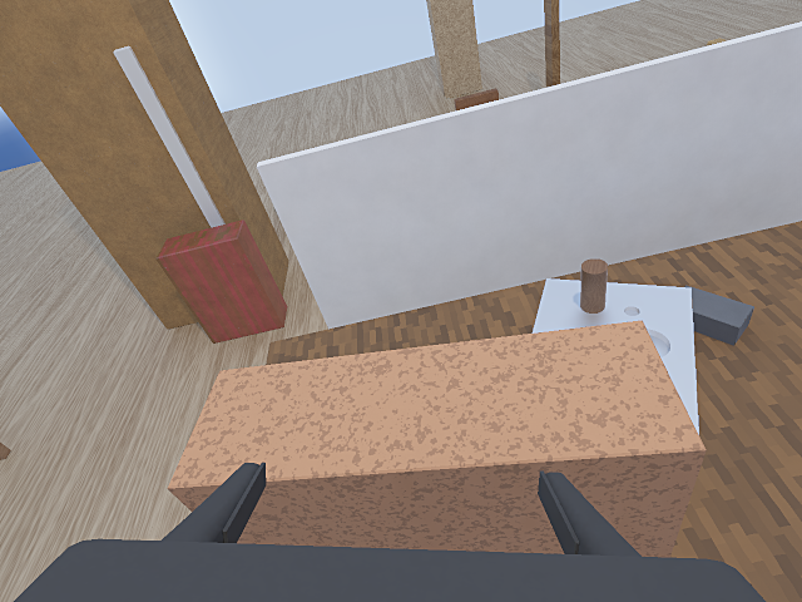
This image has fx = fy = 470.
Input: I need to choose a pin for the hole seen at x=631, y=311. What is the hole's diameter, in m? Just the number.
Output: 0.014
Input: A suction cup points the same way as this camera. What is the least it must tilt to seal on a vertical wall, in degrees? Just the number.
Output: 39
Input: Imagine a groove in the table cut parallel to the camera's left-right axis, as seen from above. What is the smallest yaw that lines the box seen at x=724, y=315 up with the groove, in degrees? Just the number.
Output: 47
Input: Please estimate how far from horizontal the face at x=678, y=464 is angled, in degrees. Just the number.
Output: 90
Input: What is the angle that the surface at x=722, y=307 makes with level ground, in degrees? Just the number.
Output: 0
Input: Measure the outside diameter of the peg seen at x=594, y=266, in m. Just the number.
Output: 0.023
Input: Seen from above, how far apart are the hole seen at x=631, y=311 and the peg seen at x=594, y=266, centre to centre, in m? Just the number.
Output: 0.036
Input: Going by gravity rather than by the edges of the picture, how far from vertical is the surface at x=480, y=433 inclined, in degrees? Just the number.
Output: 90
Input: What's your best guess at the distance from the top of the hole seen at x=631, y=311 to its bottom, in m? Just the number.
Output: 0.005
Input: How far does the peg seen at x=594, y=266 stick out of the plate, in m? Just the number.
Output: 0.050
